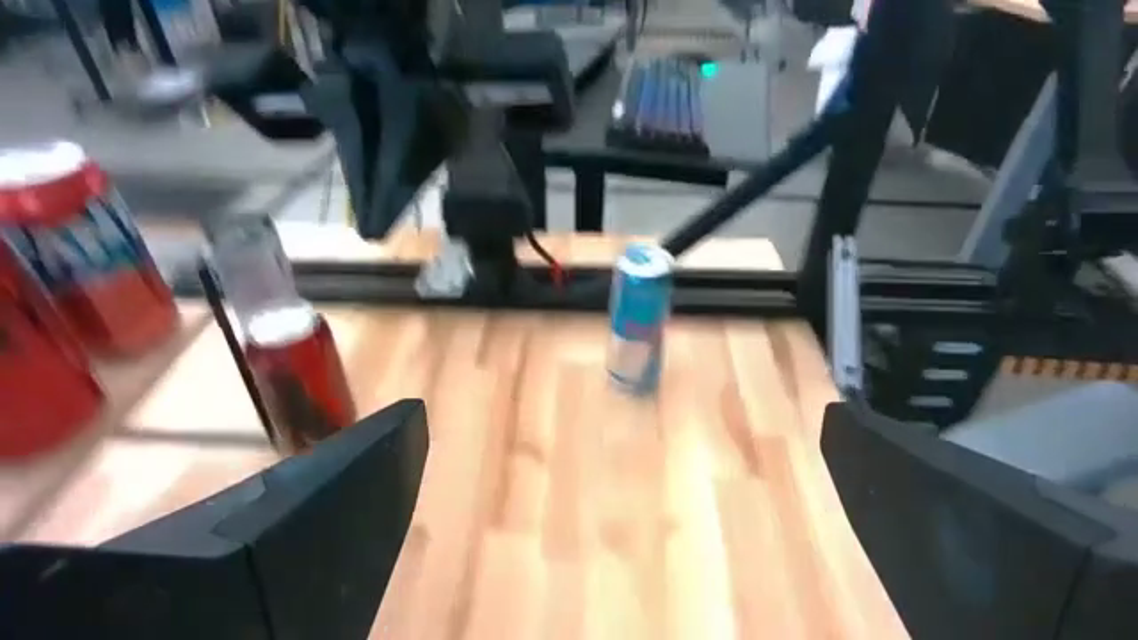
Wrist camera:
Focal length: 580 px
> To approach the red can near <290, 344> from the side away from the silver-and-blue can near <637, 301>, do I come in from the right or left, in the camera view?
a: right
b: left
b
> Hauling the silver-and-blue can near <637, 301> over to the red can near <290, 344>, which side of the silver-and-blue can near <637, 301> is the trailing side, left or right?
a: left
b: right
b
